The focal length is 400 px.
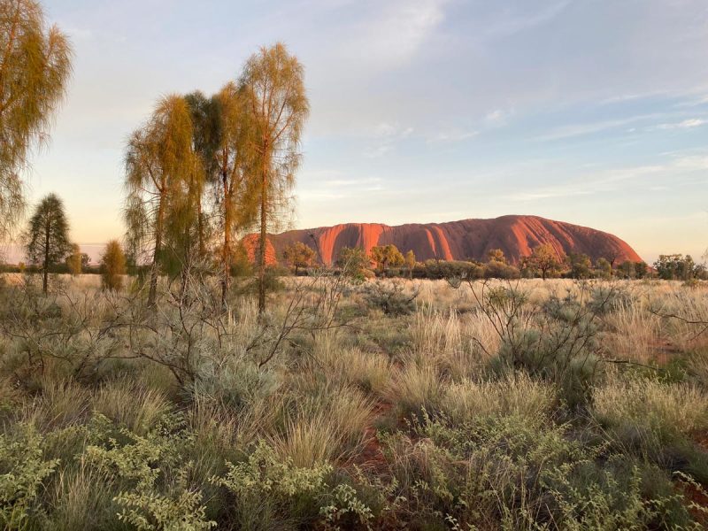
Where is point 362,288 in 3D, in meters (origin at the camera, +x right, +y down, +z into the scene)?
(0.47, 1.26, 22.25)

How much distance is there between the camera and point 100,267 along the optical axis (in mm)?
24234

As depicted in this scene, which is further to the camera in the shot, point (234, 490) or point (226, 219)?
point (226, 219)

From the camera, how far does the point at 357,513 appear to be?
2.43 meters

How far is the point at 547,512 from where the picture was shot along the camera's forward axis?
238 cm

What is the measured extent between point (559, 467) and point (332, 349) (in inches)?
160

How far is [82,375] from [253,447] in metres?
2.98

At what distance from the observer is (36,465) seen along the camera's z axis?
2094 mm

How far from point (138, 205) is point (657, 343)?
607 inches

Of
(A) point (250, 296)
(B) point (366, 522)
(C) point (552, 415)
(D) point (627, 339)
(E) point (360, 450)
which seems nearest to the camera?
(B) point (366, 522)

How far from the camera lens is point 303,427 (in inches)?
122

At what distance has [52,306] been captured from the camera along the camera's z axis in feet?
38.2

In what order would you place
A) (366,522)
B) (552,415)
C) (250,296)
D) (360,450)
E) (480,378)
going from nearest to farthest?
(366,522)
(360,450)
(552,415)
(480,378)
(250,296)

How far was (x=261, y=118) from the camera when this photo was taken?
40.3ft

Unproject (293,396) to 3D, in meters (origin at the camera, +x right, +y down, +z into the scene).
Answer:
(-0.60, 1.29, 3.96)

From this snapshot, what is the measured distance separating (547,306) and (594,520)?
10.3 m

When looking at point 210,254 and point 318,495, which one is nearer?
point 318,495

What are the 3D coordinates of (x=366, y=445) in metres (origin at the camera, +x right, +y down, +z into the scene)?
(0.11, 1.59, 3.53)

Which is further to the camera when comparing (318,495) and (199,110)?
(199,110)

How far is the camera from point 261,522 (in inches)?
85.0

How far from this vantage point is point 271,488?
2.35 m

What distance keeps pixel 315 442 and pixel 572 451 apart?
1866 millimetres

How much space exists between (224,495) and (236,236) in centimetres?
1305
